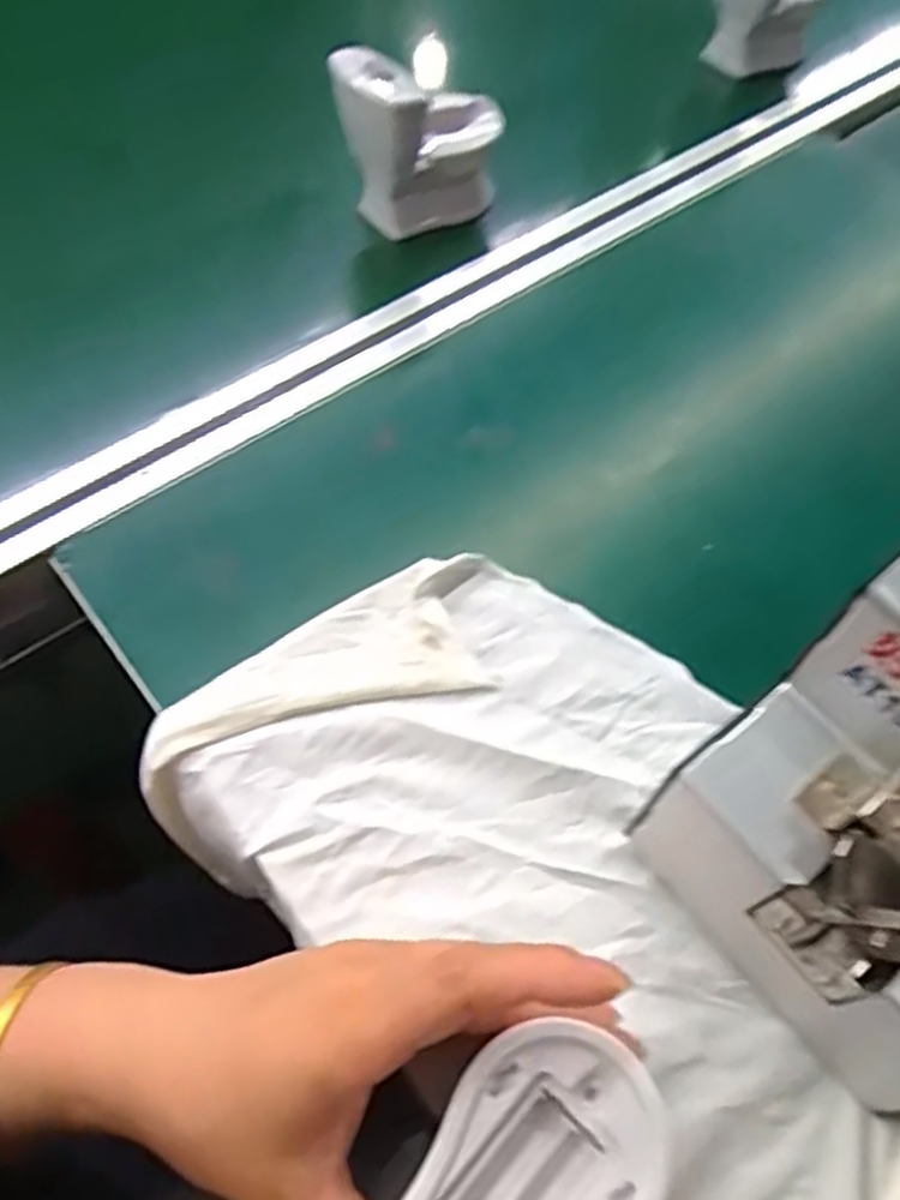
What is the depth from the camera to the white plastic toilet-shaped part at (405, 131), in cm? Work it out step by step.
Opposite edges: (391, 59), (391, 241)
True size parallel to the image plane ≈ 11.0 cm
Size in pixels = 241 - 59 = 182 px
Focal length ≈ 850 px
Distance = focal length · true size / size in pixels = 850 · 11.0 / 182 = 51.4 cm
